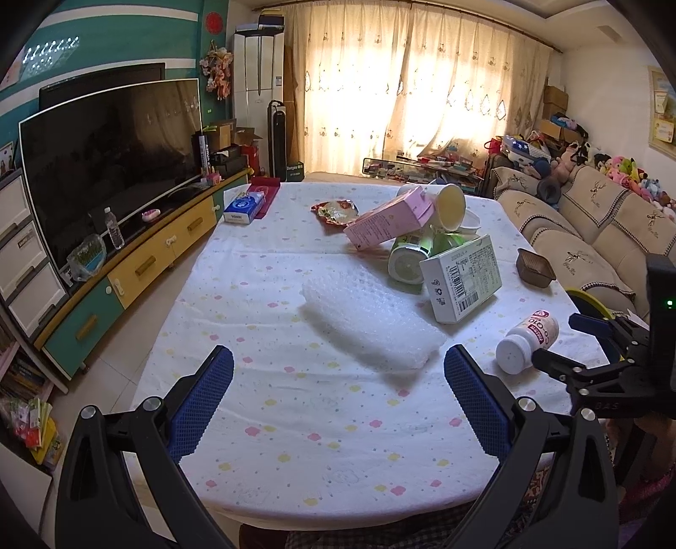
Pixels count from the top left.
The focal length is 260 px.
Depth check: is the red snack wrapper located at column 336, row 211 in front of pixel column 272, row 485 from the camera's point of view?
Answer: No
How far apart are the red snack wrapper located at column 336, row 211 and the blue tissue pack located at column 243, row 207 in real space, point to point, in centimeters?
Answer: I'd say 16.8cm.
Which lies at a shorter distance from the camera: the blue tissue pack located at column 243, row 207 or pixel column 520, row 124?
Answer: The blue tissue pack located at column 243, row 207 is closer.
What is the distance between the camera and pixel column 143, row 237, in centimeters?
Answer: It's roughly 116.3cm from the lens.
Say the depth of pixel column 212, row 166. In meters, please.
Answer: 1.768m from the camera.
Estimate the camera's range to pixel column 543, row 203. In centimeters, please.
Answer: The camera is 148.6cm from pixel column 543, row 203.
